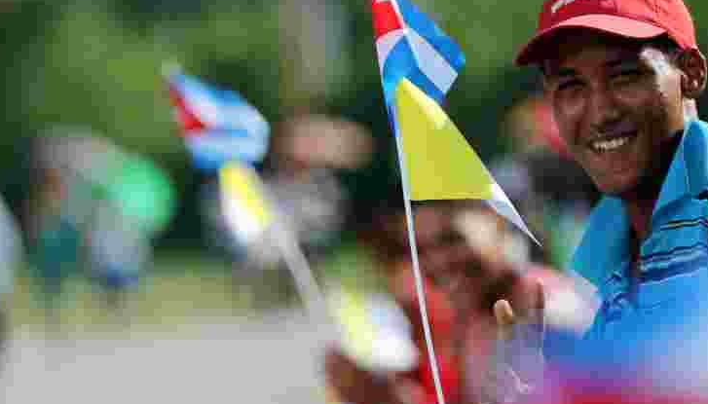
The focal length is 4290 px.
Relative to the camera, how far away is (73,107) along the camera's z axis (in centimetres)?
7047

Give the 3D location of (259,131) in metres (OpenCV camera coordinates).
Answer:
(-0.24, -0.18, 11.12)

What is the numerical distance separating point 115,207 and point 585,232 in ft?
115

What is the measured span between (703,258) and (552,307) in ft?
4.12

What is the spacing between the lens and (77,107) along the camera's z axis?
70.6m

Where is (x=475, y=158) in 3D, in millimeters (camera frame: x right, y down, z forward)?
(177, -64, 6236)

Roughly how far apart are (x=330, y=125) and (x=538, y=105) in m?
3.28

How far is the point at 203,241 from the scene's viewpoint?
68.3 meters

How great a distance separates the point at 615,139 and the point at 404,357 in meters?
3.40

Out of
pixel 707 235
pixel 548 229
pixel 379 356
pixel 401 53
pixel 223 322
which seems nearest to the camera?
pixel 707 235

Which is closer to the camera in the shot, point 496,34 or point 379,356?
point 379,356

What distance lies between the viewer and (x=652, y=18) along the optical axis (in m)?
5.99

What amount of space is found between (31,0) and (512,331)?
69612 mm

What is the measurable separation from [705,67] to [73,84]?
2560 inches

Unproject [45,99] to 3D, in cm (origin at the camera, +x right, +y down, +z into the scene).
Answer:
(-505, -167, 7015)

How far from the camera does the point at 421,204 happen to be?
7.86 meters

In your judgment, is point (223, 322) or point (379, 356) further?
point (223, 322)

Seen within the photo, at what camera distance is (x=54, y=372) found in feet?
114

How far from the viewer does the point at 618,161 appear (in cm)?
602

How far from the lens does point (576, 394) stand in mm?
5620

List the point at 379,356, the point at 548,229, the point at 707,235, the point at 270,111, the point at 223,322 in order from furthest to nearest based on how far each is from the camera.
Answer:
the point at 270,111 > the point at 223,322 > the point at 548,229 > the point at 379,356 > the point at 707,235

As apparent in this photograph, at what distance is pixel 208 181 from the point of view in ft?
198
